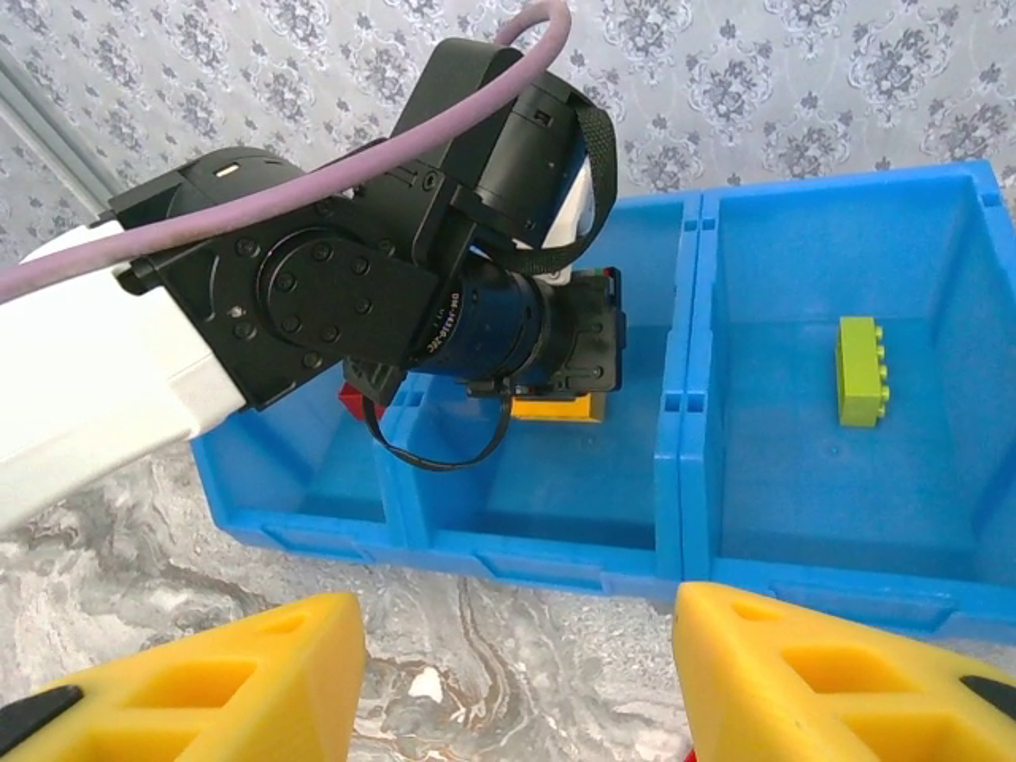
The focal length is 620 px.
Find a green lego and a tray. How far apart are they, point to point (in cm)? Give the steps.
Green lego: at (861, 370), depth: about 36.7 cm
Tray: at (694, 318), depth: about 32.7 cm
Gap across the image: about 11.5 cm
Depth gap = 36.7 - 32.7 = 4.0 cm
Total distance = sqrt(gap across the image^2 + depth gap^2) = sqrt(11.5^2 + 4.0^2) = 12.2 cm
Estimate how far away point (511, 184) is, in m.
0.22
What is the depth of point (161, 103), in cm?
64.1
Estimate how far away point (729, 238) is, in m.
0.40
